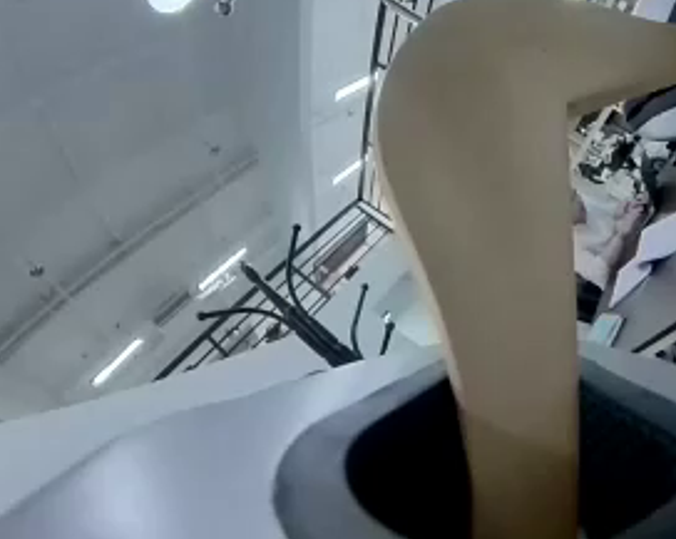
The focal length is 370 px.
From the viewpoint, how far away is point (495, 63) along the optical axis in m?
0.083

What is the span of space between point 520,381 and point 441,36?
92 mm

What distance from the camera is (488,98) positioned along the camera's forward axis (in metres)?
0.084

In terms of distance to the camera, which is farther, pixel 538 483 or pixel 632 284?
pixel 632 284

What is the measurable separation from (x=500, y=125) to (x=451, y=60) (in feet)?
0.074

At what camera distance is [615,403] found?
67 mm

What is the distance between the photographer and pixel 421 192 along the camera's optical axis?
0.089m

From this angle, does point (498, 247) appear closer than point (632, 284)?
Yes

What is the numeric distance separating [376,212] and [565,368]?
6444mm

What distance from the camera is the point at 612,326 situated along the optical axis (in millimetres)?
1209

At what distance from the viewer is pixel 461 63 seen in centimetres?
8.5

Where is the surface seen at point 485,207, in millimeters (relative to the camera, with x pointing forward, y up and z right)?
(86, 14, 35)

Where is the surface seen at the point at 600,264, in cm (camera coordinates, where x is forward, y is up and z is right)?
(183.1, -4.7, 146.6)

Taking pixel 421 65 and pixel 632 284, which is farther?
pixel 632 284

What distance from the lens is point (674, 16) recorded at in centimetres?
7.6

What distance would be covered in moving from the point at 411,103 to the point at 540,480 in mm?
104

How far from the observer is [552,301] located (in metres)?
0.080

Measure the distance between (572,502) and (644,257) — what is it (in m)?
1.519

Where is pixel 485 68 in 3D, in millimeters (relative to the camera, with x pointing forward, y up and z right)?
(84, 53, 36)

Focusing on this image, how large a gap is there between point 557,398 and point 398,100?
3.35 inches

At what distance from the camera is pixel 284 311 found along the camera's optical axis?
96.8 centimetres
